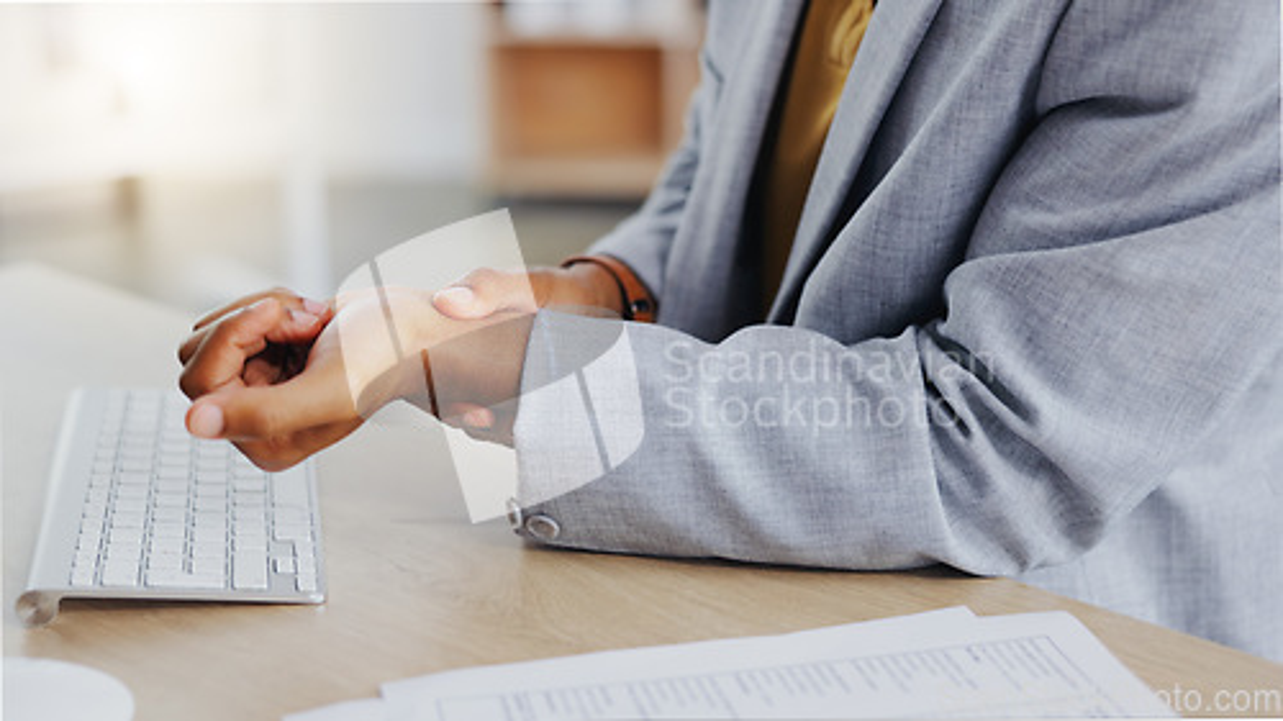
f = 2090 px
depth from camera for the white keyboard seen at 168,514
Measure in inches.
37.0
